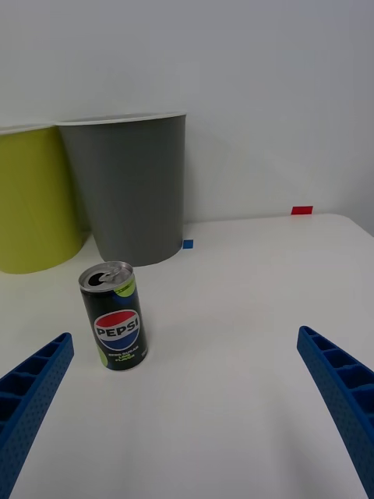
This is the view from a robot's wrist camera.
Input: In camera depth, does carrying the large yellow-green tapered bin at (38, 215) to the can at (111, 299) take it farther from the lens or closer to the lens?
A: closer
B: farther
Output: A: closer
Input: Moving the large yellow-green tapered bin at (38, 215) horizontally to reach the can at (111, 299): right or left?
A: left
B: right
Output: B: right
Input: The large yellow-green tapered bin at (38, 215) is the target. Which way does the gray bin at (130, 184) have to move in the image to reach it, right or left?
A: right
B: left
Output: B: left
Input: To get the gray bin at (130, 184) to the can at (111, 299), which way does it have to go in the frame: down or up?
A: down
B: up
Output: A: down
Input: Seen from the camera, does the can at (111, 299) appear farther or closer than the gray bin at (130, 184)?
A: closer
B: farther
Output: A: closer
Input: In the image, to move the can at (111, 299) to the large yellow-green tapered bin at (38, 215), is the direction down or up?
A: up
B: down
Output: A: up
Input: Is the can at (111, 299) too wide for gripper fingers that max out at 20mm?
A: No
B: Yes
Output: B: Yes
